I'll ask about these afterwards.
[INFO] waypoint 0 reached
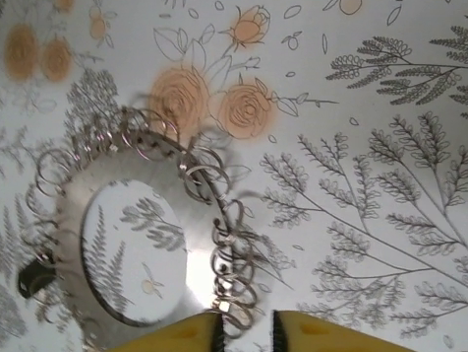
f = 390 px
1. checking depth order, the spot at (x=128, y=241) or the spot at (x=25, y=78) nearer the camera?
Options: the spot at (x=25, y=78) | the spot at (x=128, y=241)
the spot at (x=128, y=241)
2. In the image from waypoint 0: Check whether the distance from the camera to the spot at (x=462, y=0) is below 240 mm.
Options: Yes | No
Yes
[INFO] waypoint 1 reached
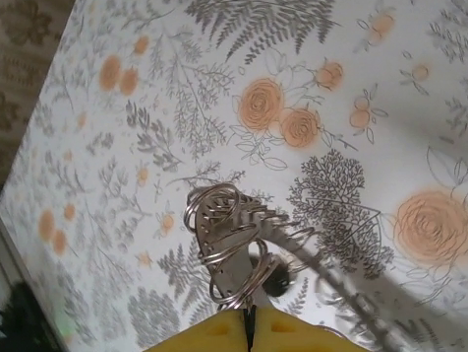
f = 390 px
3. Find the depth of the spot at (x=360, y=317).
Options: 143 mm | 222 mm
222 mm
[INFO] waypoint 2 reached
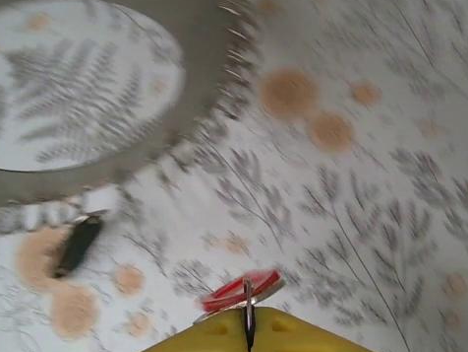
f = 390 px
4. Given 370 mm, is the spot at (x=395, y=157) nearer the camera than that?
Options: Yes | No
Yes
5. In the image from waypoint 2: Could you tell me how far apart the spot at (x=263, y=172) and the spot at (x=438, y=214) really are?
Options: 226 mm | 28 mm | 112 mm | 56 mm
112 mm
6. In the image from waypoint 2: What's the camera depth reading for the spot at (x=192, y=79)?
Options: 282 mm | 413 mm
282 mm
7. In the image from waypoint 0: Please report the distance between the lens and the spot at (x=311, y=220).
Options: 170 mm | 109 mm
170 mm
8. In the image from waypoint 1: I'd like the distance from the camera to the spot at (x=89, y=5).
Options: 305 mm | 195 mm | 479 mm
479 mm
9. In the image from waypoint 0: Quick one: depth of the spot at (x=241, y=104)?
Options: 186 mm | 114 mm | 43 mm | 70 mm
186 mm
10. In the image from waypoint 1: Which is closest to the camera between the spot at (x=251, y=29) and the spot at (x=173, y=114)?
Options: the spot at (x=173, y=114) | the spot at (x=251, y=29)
the spot at (x=251, y=29)
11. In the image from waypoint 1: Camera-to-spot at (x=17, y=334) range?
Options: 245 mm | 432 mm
432 mm
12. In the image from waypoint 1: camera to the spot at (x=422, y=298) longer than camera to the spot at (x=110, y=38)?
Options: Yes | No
No
